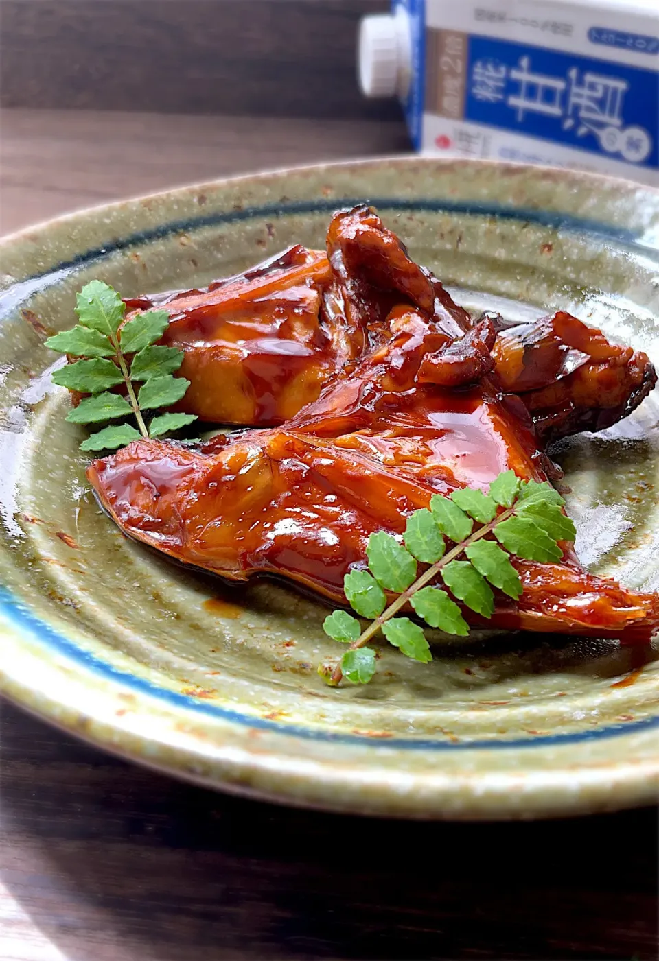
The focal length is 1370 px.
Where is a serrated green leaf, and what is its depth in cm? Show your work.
Pixel: (88, 376)
Opposite edges: (53, 376), (120, 375)
Apparent span = sqrt((120 - 53)^2 + (376 - 375)^2) = 67 px
True span: about 1.8 cm
Depth = focal length * true span / apparent span = 1370 * 1.8 / 67 = 36.8 cm
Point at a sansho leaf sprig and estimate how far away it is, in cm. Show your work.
Pixel: (463, 579)
Opposite edges: (318, 667), (555, 490)
Apparent span = sqrt((555 - 318)^2 + (667 - 490)^2) = 296 px
True span: about 6.7 cm
Depth = focal length * true span / apparent span = 1370 * 6.7 / 296 = 31.0 cm
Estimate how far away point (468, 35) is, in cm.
53.7
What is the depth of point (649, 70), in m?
0.514
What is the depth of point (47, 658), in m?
0.289
